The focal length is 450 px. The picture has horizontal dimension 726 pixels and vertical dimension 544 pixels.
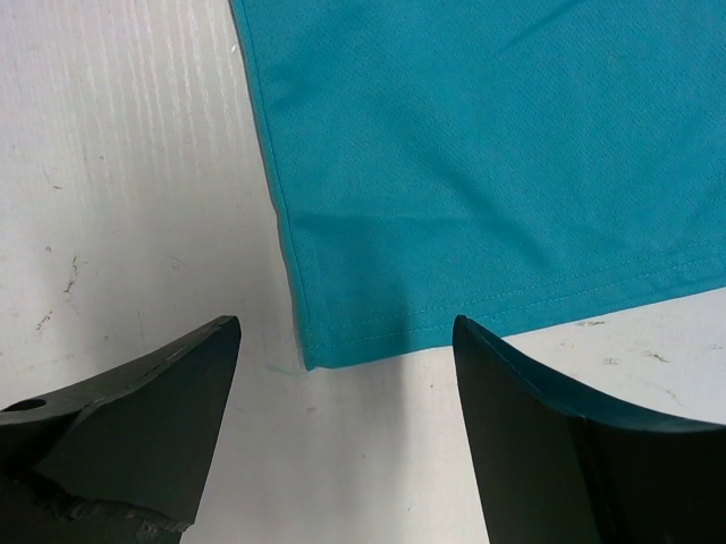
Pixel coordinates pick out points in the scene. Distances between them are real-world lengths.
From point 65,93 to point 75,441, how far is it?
148 millimetres

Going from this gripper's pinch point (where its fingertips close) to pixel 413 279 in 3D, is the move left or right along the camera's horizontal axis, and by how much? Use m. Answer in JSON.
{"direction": "right", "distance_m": 0.028}

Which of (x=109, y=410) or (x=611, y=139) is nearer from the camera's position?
(x=109, y=410)

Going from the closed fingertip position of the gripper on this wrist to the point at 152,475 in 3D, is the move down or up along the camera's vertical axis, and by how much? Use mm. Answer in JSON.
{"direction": "down", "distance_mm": 24}

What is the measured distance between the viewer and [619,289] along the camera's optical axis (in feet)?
0.681

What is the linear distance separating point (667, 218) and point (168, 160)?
0.714ft

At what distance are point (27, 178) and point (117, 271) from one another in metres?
0.046

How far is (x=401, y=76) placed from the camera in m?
0.172

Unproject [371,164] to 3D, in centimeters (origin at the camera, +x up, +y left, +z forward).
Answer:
(4.6, -0.3, 17.8)

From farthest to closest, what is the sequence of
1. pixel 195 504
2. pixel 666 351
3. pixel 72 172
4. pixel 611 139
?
1. pixel 666 351
2. pixel 611 139
3. pixel 72 172
4. pixel 195 504

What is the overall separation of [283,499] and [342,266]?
4.63 inches

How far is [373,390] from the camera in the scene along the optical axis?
0.205 metres

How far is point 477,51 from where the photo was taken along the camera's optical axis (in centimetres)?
17.4

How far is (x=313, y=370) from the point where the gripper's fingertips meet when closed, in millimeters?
57

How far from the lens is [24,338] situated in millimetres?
179

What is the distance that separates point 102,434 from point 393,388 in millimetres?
147

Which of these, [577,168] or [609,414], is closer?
[609,414]

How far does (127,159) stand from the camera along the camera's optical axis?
0.553 ft

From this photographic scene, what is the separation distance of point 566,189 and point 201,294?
162 mm

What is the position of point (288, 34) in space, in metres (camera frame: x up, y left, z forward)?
(0.091, 0.028, 0.163)

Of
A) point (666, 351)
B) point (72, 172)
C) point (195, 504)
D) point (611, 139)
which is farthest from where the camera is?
point (666, 351)

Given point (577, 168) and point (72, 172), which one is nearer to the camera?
point (72, 172)

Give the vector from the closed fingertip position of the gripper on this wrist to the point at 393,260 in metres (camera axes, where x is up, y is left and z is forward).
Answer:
(0.024, -0.019, 0.040)

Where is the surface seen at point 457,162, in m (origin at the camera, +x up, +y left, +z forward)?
(0.048, -0.039, 0.183)

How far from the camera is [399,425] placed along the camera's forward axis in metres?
0.211

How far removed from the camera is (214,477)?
0.671 feet

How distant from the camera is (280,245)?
0.184 meters
